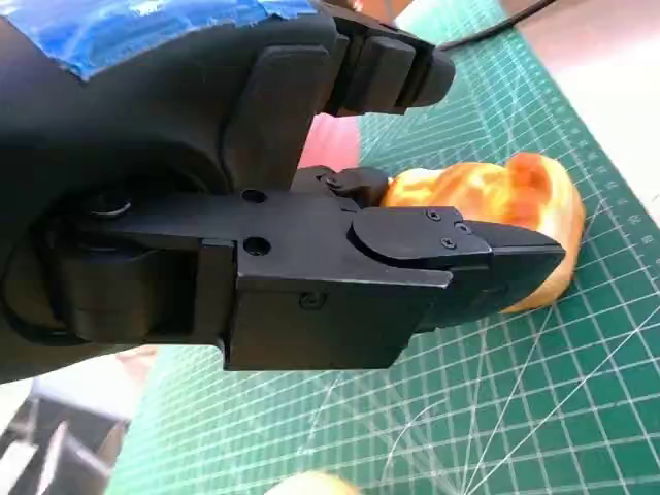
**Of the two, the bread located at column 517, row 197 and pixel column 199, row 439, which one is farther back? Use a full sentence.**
Of the bread located at column 517, row 197 and pixel column 199, row 439, the one sitting further away is pixel column 199, row 439.

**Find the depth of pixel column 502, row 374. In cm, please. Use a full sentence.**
Pixel column 502, row 374 has a depth from the camera of 14.4 cm.

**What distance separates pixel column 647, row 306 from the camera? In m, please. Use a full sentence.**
The camera is separated from pixel column 647, row 306 by 0.122 m.

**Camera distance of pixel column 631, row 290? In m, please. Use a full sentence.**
Pixel column 631, row 290 appears at a camera distance of 0.128 m.

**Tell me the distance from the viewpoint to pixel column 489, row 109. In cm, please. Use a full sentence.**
Relative to the camera, pixel column 489, row 109 sits at a depth of 23.1 cm.

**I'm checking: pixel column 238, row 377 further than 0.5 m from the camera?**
no

